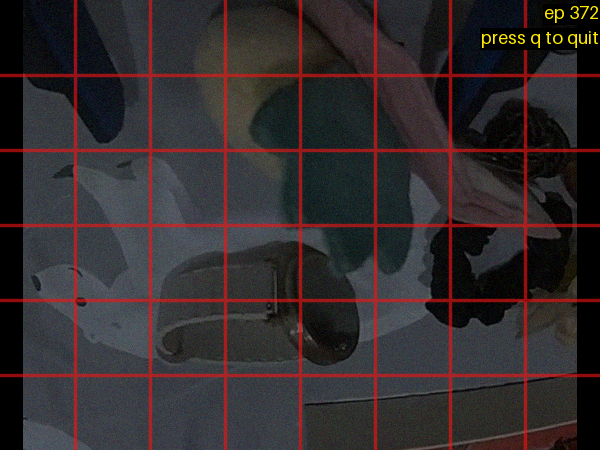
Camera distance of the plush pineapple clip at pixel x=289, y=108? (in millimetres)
approx. 78mm

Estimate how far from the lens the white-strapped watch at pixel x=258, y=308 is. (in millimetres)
approx. 160mm

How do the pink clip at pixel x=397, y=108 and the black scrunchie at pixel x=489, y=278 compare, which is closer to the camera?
the pink clip

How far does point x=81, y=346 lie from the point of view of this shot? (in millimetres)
approx. 203mm

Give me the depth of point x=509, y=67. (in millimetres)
approx. 82mm

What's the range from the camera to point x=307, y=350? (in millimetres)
approx. 163mm

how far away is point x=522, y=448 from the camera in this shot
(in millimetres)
approx. 339mm

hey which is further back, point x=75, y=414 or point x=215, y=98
point x=75, y=414

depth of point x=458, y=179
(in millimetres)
approx. 115mm

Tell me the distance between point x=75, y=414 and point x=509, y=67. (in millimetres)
approx. 279mm

